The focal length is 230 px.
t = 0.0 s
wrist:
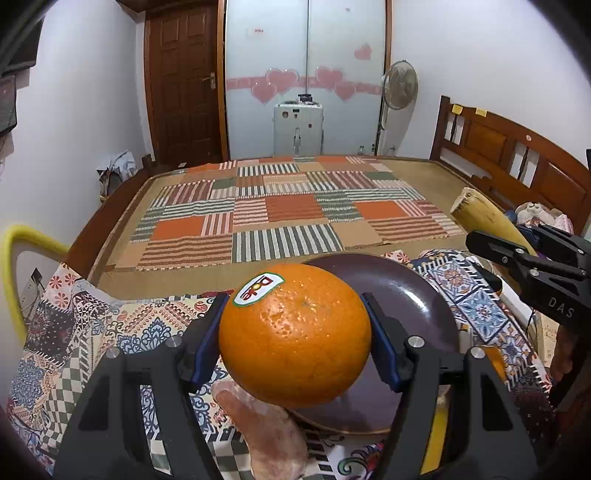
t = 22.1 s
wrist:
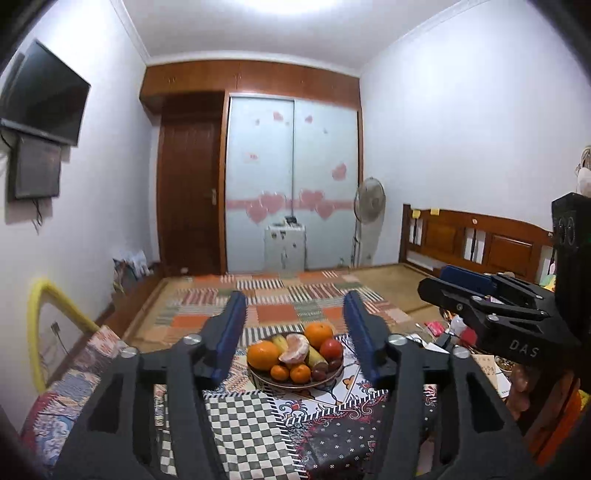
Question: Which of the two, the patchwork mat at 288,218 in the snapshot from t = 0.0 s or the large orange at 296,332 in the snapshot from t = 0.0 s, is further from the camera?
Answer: the patchwork mat

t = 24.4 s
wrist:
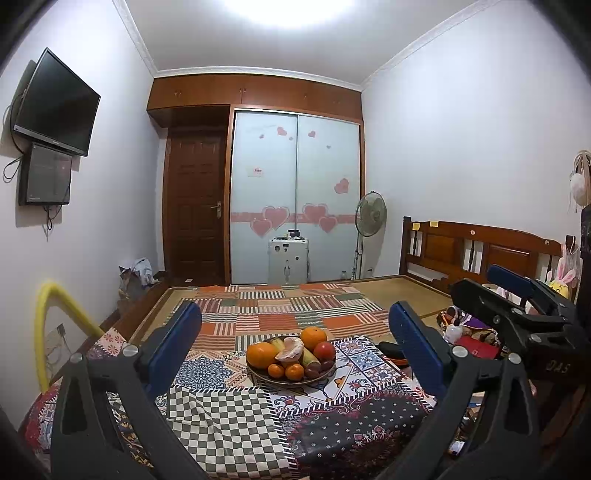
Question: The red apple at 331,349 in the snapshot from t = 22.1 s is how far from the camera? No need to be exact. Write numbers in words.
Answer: four hundred one millimetres

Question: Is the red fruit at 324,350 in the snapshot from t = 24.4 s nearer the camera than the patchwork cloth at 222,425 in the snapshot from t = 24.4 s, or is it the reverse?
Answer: the patchwork cloth

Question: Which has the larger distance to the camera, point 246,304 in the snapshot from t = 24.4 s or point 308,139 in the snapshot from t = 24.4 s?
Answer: point 308,139 in the snapshot from t = 24.4 s

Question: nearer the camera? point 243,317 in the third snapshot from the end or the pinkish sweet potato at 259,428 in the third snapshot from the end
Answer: point 243,317 in the third snapshot from the end

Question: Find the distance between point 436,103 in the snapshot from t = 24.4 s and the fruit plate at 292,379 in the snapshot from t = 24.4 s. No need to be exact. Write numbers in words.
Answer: one thousand nine hundred seventy-eight millimetres

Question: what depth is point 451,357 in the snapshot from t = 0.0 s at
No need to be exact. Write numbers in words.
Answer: sixty-one millimetres

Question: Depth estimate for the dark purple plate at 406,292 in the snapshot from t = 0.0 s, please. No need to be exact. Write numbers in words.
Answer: two hundred twenty-five millimetres

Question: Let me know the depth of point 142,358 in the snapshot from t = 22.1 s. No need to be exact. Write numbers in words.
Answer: sixty-two millimetres

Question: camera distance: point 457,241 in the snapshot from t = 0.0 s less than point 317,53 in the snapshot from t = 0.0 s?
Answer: yes

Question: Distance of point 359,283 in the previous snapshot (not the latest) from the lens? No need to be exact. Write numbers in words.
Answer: one thousand four hundred twelve millimetres

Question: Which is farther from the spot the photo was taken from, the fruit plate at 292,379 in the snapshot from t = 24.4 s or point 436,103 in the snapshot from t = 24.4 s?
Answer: point 436,103 in the snapshot from t = 24.4 s

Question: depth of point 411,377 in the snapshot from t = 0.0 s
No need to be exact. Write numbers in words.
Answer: fifty-six millimetres

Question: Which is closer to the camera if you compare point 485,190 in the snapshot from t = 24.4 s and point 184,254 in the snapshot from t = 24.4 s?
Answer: point 485,190 in the snapshot from t = 24.4 s

